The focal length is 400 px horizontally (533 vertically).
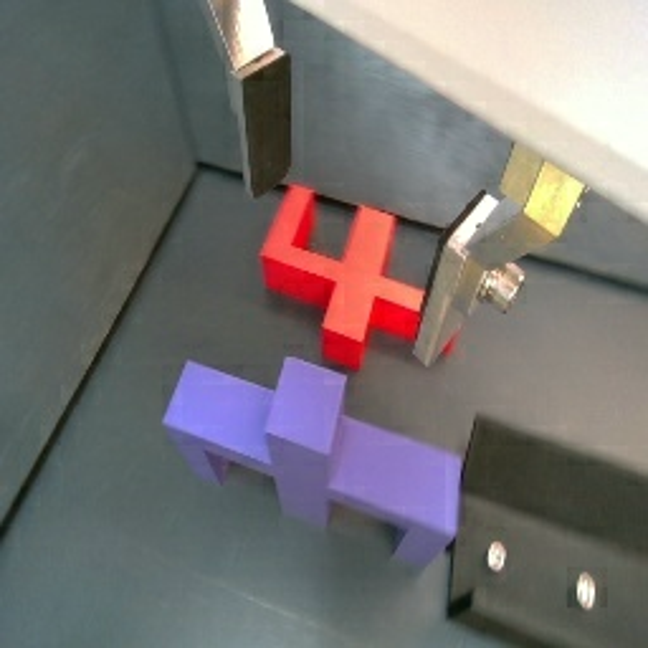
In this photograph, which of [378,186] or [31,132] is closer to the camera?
[31,132]

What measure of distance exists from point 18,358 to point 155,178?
0.159 m

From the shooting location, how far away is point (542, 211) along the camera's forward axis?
9.3 centimetres

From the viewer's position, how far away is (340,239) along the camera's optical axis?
0.359 meters

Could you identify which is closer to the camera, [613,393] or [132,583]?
[132,583]

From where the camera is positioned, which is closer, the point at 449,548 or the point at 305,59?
the point at 449,548

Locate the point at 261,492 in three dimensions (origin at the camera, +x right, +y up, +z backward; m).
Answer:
(-0.036, -0.082, -0.262)

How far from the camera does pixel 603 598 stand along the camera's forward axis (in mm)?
228

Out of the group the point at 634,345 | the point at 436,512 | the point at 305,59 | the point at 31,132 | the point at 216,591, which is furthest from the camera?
the point at 305,59

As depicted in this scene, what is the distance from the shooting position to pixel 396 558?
244 mm

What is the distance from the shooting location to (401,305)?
292 millimetres

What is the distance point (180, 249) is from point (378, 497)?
250 millimetres

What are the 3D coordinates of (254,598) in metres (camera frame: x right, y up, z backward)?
(-0.037, -0.122, -0.235)

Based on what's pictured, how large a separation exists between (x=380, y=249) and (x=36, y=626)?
29.0 centimetres

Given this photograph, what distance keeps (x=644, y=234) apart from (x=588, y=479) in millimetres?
179

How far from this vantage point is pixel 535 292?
331mm

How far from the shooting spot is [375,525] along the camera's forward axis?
0.252 meters

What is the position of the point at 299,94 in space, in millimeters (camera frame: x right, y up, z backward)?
(-15, 162, -367)

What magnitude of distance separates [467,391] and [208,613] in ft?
0.678

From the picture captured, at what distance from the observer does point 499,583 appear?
23.2cm

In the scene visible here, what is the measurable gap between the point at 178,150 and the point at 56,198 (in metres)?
0.119

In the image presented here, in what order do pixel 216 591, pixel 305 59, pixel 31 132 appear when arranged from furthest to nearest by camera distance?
pixel 305 59
pixel 31 132
pixel 216 591

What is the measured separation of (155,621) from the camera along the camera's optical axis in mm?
230
